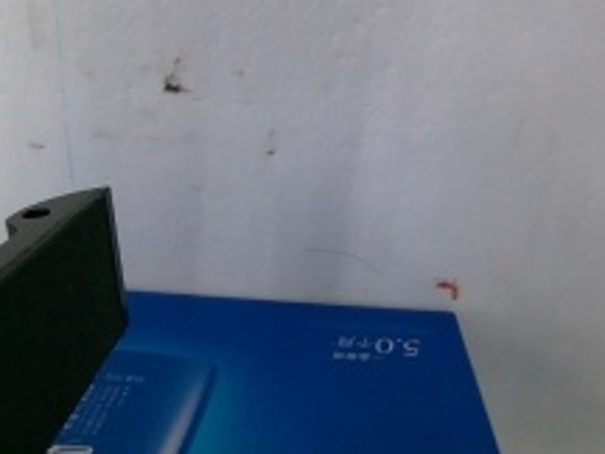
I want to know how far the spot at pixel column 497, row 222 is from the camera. The spot at pixel column 497, row 222 appears at a camera distance of 24.1 cm.
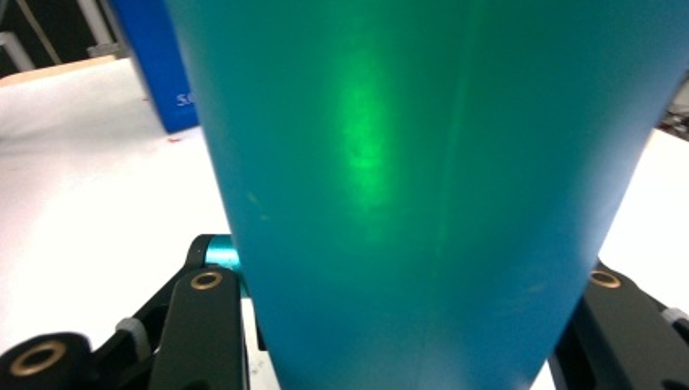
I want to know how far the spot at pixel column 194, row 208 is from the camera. The spot at pixel column 194, row 208 appears at a camera distance of 26.6 cm.
